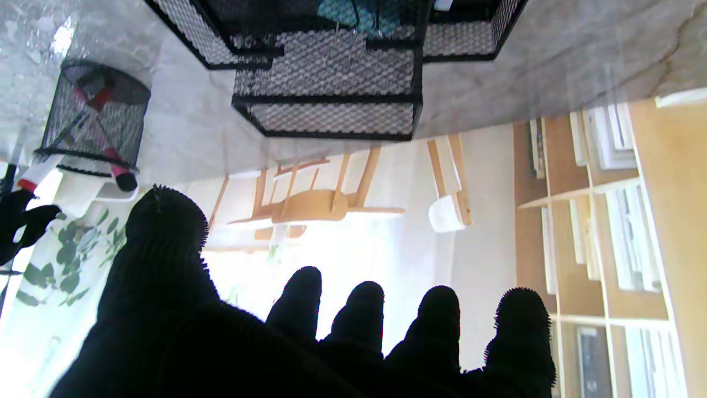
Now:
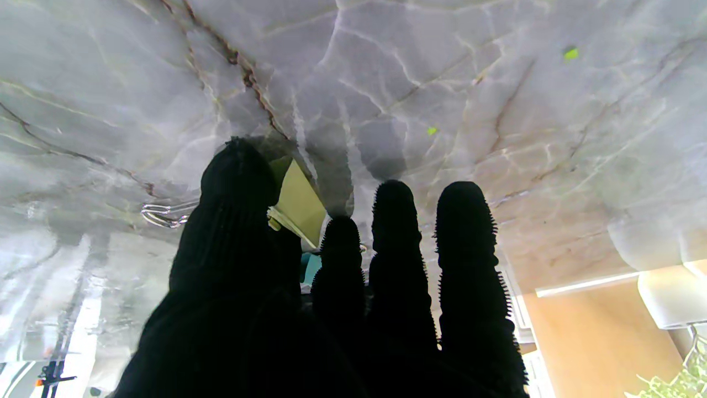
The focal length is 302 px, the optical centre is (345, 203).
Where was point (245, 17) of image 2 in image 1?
out of view
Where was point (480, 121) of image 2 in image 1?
out of view
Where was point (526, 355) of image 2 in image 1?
[618, 182]
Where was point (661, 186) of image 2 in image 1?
out of view
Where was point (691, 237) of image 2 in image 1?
out of view
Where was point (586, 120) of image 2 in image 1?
out of view
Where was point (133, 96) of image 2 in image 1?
out of view
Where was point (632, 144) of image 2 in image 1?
out of view
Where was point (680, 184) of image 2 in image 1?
out of view
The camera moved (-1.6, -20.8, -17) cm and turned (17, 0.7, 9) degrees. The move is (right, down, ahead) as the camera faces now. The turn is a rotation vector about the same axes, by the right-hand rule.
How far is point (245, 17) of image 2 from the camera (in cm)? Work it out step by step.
Match in image 1: out of view, so can't triangulate
Estimated depth ≈ 7.0 cm
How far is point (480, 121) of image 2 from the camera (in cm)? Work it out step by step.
Match in image 1: out of view, so can't triangulate
Estimated depth ≈ 11.1 cm
